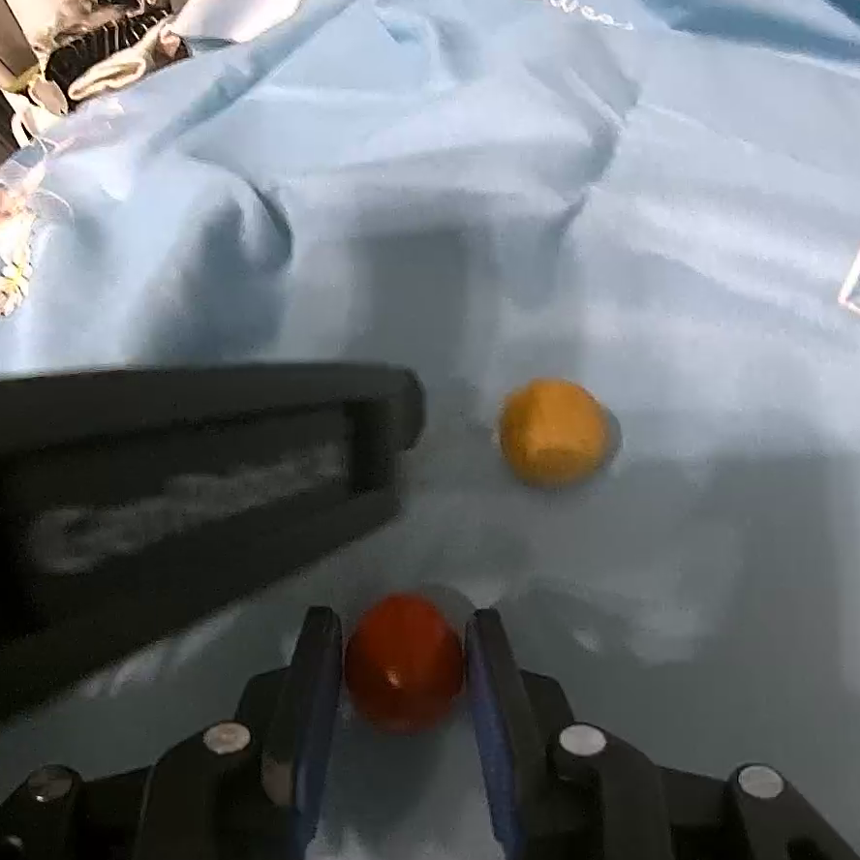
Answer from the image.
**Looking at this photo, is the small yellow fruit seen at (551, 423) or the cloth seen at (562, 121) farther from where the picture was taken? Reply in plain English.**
The cloth, I'd say.

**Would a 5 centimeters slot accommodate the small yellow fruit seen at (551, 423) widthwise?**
Yes.

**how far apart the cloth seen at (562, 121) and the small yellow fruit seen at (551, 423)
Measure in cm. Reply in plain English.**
The distance is about 12.6 centimeters.

